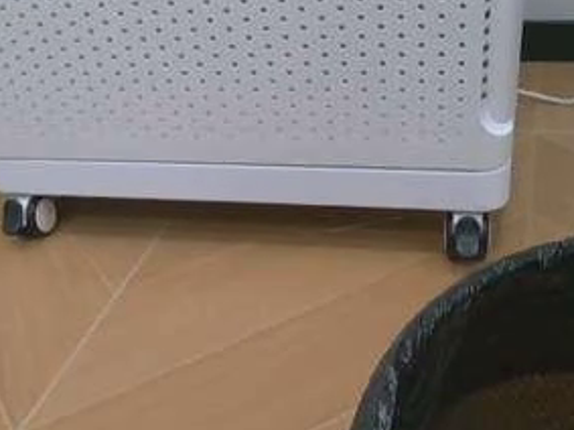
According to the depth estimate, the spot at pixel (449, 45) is 0.696 metres from the camera.
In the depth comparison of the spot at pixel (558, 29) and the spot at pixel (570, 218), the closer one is the spot at pixel (570, 218).
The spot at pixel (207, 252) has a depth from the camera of 0.865 metres.
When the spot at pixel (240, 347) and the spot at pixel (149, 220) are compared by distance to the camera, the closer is the spot at pixel (240, 347).
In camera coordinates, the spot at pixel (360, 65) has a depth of 0.726 metres.
